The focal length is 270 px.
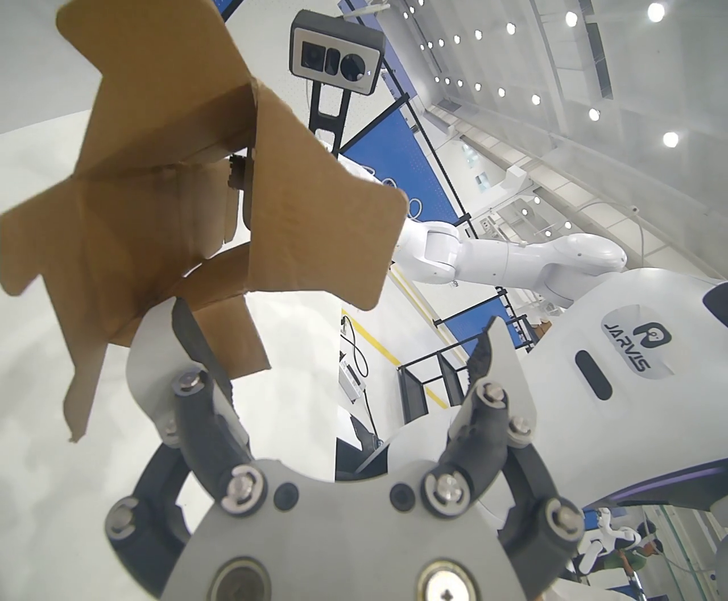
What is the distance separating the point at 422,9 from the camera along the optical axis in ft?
15.165

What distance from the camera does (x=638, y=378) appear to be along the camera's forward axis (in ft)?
0.918

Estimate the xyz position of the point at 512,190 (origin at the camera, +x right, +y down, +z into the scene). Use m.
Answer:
(3.055, -2.121, 4.927)

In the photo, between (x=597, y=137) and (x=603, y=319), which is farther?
(x=597, y=137)

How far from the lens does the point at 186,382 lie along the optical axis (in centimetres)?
7.3

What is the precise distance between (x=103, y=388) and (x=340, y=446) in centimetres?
73.8

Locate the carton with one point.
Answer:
(160, 217)

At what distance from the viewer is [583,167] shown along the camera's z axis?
4.142 meters

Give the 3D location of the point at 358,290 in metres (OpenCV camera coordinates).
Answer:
(0.003, -0.005, 0.085)

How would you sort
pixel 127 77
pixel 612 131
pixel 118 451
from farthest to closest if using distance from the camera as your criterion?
pixel 612 131, pixel 118 451, pixel 127 77

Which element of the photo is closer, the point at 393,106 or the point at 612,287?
the point at 612,287

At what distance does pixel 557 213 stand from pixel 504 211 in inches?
35.55

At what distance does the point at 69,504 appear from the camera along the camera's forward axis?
0.182m

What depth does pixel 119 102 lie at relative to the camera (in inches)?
2.71

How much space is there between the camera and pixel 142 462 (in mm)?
239

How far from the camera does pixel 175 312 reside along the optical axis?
95 millimetres

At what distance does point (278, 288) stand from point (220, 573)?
0.078 metres

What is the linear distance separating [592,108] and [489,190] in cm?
185.0
